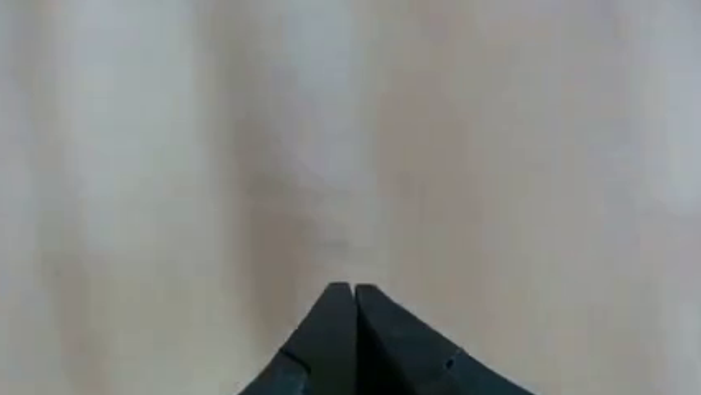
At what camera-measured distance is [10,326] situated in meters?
0.13

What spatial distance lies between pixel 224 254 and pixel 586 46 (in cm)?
12.0

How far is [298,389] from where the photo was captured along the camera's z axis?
0.06 metres

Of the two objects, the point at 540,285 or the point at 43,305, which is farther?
the point at 540,285

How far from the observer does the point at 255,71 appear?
0.456 ft

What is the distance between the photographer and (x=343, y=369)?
0.07m

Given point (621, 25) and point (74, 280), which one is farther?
point (621, 25)

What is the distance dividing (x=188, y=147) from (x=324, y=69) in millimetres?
42

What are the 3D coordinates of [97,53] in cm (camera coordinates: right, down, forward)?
(-6.3, -3.6, 12.9)

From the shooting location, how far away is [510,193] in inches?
6.25

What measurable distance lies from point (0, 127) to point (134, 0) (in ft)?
0.15

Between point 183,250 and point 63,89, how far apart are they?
0.165 feet

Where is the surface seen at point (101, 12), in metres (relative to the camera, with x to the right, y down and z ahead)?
(-0.062, -0.046, 0.129)

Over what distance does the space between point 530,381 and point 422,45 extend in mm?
104

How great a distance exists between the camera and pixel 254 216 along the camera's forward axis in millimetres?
140

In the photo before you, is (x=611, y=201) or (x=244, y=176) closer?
(x=244, y=176)

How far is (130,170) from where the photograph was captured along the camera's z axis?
5.19 inches

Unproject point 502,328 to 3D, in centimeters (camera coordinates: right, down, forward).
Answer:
(4.4, 3.8, 16.0)

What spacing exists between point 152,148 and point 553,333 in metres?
0.13

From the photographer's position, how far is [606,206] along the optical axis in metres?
0.17

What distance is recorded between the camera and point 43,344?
0.420 ft
